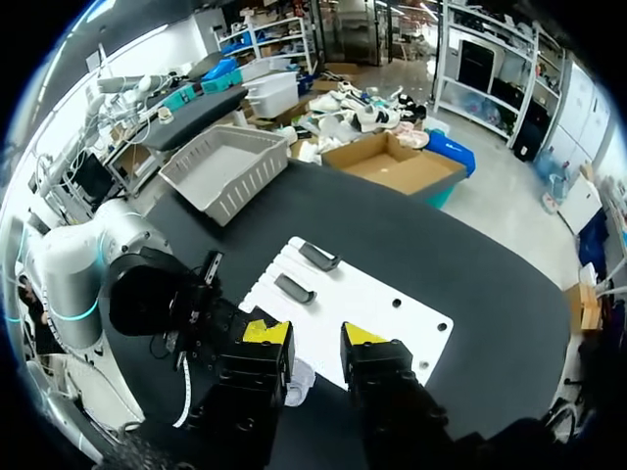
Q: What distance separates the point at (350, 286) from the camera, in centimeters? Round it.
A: about 30 centimeters
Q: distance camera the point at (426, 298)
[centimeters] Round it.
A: about 28 centimeters
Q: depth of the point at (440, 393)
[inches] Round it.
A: about 8 inches
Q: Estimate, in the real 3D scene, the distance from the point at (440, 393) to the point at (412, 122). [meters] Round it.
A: about 1.18 meters
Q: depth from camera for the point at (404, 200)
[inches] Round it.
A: about 15 inches
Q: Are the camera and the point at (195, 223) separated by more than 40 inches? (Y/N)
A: N
